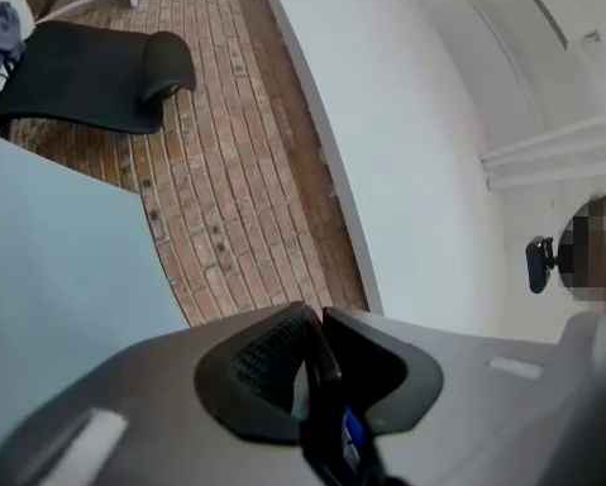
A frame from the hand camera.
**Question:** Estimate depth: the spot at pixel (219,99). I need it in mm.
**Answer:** 569

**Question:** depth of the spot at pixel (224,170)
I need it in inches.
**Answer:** 24.1

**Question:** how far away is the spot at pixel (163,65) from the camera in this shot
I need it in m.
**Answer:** 0.341

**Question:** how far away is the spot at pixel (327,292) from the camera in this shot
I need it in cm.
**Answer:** 80.4

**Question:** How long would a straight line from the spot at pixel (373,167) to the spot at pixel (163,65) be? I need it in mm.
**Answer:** 794

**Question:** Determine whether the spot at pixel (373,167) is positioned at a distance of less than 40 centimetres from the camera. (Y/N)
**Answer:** N

